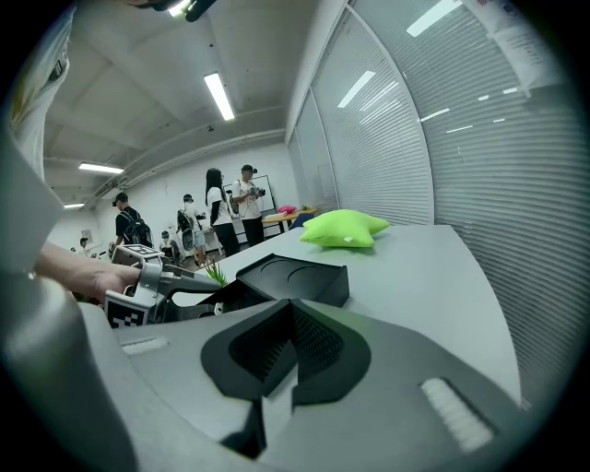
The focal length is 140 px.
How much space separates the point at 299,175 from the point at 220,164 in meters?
2.038

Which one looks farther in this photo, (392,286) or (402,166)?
(402,166)

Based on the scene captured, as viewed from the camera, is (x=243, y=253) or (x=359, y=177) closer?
(x=243, y=253)

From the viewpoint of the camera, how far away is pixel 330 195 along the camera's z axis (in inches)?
64.59

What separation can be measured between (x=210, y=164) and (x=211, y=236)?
1.889m

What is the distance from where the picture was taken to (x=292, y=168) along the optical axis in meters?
3.171

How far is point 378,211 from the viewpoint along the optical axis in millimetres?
931

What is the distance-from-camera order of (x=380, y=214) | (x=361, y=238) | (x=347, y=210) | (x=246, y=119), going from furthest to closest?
(x=246, y=119)
(x=380, y=214)
(x=347, y=210)
(x=361, y=238)

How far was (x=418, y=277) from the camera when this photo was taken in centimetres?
25.8

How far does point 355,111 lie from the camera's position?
2.557 feet

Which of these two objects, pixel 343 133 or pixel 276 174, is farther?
pixel 276 174

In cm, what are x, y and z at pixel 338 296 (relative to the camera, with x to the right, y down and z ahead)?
(8.2, 11.7, 24.3)

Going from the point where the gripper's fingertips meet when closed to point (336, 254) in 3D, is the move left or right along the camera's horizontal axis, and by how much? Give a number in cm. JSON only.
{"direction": "right", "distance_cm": 15.8}

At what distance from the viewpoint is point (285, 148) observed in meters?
3.150

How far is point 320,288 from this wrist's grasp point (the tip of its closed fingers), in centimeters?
14.0

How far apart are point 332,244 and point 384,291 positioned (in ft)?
0.939

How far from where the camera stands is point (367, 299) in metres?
0.254

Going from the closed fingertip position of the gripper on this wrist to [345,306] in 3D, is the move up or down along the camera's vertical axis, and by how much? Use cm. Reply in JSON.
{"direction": "down", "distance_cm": 9.3}

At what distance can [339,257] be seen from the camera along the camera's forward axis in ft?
1.514

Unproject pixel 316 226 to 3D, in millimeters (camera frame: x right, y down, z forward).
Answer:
(85, -30, 540)

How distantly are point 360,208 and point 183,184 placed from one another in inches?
161.79

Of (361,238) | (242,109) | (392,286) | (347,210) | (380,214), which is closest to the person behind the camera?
(392,286)

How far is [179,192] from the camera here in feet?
9.868

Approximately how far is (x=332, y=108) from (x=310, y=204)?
1.645m

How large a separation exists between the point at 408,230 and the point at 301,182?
2.418m

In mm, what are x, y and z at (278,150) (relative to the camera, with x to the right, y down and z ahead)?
(-401, -2072, 3147)

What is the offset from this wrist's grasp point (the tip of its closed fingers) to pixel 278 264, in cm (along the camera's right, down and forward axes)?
(-3.6, 2.7, 25.6)
